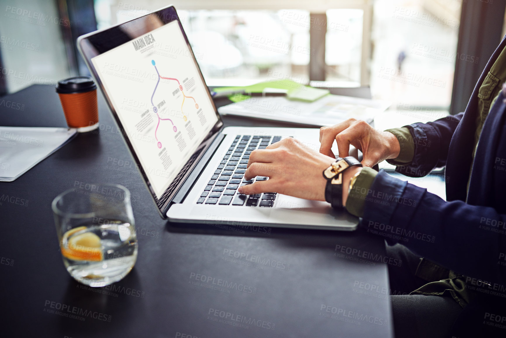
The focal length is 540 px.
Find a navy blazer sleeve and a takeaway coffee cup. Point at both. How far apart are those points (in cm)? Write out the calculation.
Navy blazer sleeve: at (430, 145), depth: about 91.2 cm
Takeaway coffee cup: at (79, 102), depth: about 95.2 cm
Offset across the image: about 61.4 cm
Depth offset = 95.2 - 91.2 = 4.0 cm
Straight-line distance = sqrt(offset across the image^2 + depth offset^2) = sqrt(61.4^2 + 4.0^2) = 61.5 cm
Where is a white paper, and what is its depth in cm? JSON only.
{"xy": [307, 110], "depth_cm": 104.0}
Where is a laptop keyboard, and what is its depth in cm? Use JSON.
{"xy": [236, 174], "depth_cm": 76.9}
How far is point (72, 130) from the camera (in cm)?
96.9
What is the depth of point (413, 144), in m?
0.90
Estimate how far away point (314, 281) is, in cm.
58.5
